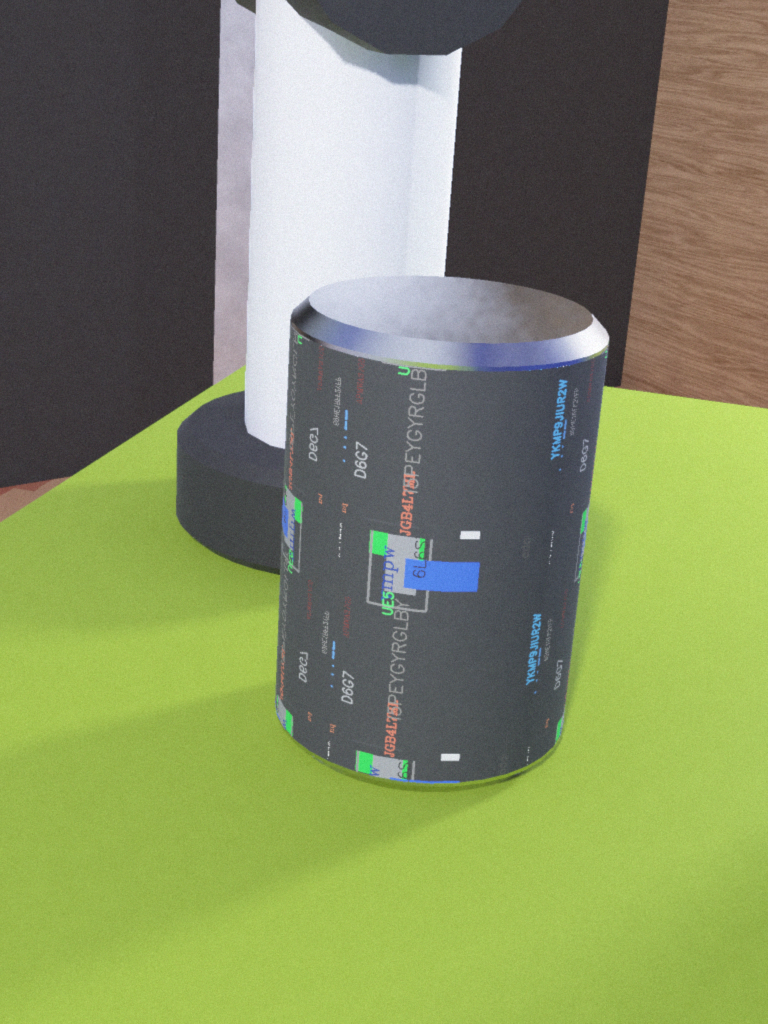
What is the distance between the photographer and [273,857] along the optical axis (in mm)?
317

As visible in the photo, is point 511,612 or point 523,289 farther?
point 523,289

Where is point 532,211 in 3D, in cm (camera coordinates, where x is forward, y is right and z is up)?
(378.7, 38.8, 78.4)

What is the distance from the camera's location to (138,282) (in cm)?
317.7

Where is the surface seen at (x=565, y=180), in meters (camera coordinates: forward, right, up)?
(3.820, 0.478, 0.873)

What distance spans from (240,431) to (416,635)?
0.563 ft

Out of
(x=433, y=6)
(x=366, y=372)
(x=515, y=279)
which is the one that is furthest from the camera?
(x=515, y=279)

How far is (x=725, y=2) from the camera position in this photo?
144.99 inches

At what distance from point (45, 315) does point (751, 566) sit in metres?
2.750

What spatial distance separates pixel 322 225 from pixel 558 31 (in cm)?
342.6

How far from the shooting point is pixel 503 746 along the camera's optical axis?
0.342 metres

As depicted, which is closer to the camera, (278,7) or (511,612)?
(511,612)

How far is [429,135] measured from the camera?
43.6 cm

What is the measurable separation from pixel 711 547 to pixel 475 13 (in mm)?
200

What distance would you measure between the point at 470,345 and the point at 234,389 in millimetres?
351

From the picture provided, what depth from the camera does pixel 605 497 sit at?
544mm

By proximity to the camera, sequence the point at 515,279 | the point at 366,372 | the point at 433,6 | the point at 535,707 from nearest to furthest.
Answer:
the point at 366,372
the point at 535,707
the point at 433,6
the point at 515,279

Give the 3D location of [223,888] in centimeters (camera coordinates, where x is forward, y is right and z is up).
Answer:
(30.6, -3.4, -7.9)

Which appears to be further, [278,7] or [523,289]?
[278,7]

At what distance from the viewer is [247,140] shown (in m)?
2.564

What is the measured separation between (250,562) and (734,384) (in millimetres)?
3564

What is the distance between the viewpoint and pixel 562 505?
328 millimetres

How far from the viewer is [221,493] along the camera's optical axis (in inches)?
17.95
